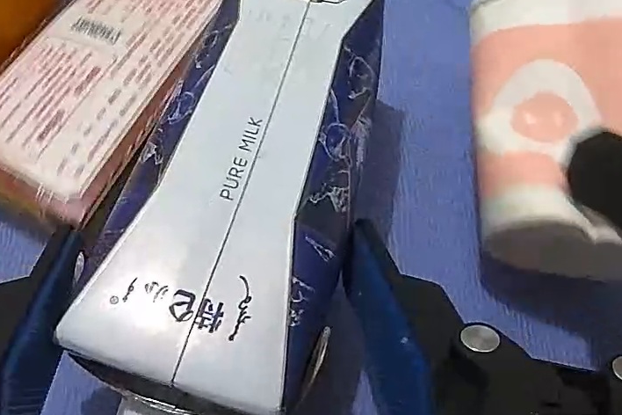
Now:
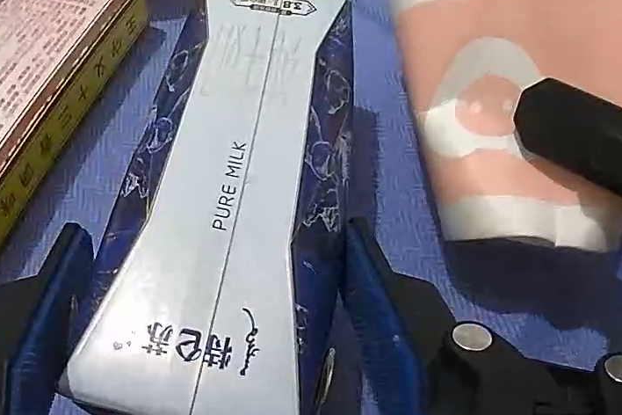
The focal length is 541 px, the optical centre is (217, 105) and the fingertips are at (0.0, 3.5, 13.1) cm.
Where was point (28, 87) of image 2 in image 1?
[161, 60]
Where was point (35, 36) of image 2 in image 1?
[162, 10]
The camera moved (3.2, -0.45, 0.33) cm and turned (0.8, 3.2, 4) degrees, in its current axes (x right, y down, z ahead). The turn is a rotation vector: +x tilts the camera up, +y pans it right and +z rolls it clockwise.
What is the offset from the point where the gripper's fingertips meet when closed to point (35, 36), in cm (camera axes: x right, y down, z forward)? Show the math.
Match in image 1: (162, 10)
Lens distortion: too large to triangulate
Depth by eye ≈ 18.0 cm
Right of the camera ≈ -6.3 cm
Down from the camera ≈ -2.4 cm
Offset = (right, down, depth) − fingertips = (-6.3, -2.4, 18.0) − (0.0, 3.5, 13.1) = (-6.3, -5.9, 4.9) cm
Between the fingers? no
